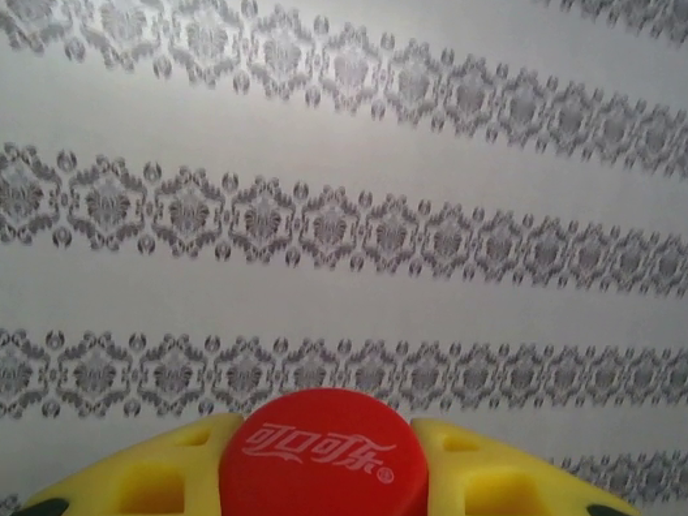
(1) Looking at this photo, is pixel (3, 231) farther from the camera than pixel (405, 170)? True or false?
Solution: False.
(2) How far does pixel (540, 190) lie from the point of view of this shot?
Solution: 52.2 cm.
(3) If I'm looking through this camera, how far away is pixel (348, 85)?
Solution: 43.2 cm.
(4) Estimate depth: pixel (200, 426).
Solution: 8.6 cm.
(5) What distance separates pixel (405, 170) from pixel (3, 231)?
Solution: 32.4 cm.
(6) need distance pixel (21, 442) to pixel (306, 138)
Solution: 32.8 cm.
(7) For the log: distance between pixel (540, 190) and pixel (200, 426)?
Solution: 49.8 cm.
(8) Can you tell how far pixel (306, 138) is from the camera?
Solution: 42.6 cm.
